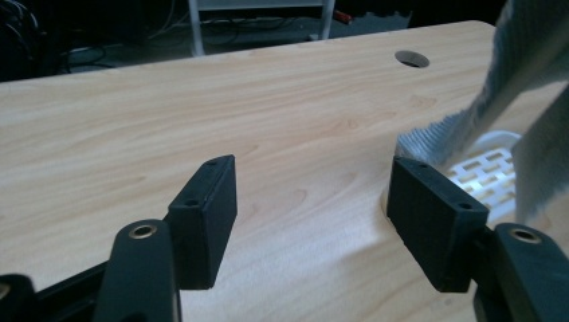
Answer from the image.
### delta depth the spot at (262, 152) vs the spot at (537, 243)? A rough figure will do.
20 cm farther.

### Could you estimate how far the spot at (403, 203) is from the camera? A rough figure will do.
I'd estimate 9 cm.

### Is the gap between the camera and the spot at (128, 172) smaller than 50 cm? True or false?
true

### Okay, the spot at (478, 187) versus the spot at (87, 48): which one's closer to the camera?
The spot at (478, 187) is closer to the camera.

